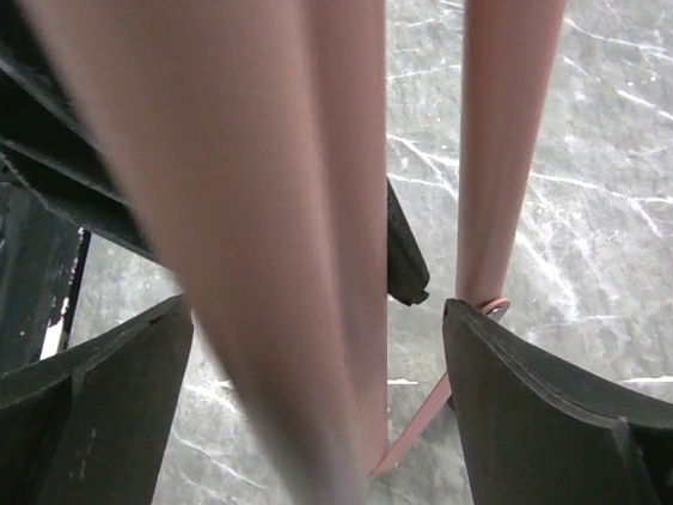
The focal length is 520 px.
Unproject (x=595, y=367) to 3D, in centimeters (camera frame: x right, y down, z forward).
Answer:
(14.4, 6.4, 28.7)

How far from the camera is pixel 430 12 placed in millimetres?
398

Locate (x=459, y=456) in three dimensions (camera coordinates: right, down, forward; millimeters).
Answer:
(66, 109, 279)

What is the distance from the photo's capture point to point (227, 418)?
29.9cm

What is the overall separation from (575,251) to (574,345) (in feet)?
0.188

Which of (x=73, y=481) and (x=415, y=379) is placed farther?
(x=415, y=379)

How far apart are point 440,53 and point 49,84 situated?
1.177 ft

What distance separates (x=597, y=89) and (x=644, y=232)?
4.31 inches

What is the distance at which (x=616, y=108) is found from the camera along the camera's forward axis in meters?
0.348

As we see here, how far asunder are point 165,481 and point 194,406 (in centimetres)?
4.2

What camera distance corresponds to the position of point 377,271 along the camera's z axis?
0.102m

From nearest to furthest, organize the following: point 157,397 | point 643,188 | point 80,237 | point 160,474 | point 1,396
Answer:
1. point 1,396
2. point 157,397
3. point 160,474
4. point 643,188
5. point 80,237

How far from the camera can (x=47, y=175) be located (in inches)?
4.39

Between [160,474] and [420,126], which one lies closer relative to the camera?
[160,474]

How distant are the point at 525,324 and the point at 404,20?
0.248 m

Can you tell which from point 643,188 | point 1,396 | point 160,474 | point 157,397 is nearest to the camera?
point 1,396

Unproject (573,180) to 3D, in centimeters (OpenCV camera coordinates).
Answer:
(15.2, -4.7, 33.2)

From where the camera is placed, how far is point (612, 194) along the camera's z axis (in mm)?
325

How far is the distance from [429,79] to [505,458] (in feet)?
1.070

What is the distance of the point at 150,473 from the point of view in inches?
4.64

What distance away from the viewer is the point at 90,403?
3.48 inches

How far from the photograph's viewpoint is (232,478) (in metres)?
0.287

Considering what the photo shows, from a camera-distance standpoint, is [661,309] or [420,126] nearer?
[661,309]
